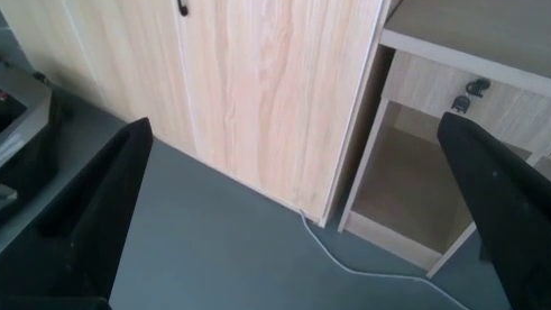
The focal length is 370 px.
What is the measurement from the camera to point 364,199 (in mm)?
1071

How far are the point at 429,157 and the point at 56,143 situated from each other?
115.2cm

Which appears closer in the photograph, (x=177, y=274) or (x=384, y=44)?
(x=384, y=44)

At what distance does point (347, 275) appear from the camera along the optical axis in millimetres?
1057

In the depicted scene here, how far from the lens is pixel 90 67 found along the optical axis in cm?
113.5

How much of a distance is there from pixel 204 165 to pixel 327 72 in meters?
0.644

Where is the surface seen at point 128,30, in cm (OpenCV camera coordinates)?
(-37.8, -31.8, 92.4)

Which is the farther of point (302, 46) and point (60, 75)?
point (60, 75)

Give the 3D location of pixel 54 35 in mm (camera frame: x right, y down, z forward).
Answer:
(-690, -373, 1113)

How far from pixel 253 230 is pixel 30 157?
0.676 meters

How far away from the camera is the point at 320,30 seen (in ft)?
2.203

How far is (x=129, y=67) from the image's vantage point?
3.372ft

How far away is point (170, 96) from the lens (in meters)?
1.020

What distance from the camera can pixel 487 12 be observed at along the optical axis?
66.6 centimetres

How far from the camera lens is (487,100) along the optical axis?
2.076 feet

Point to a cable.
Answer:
(383,275)

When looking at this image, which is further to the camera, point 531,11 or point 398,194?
point 398,194

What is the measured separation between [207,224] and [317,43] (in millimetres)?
655
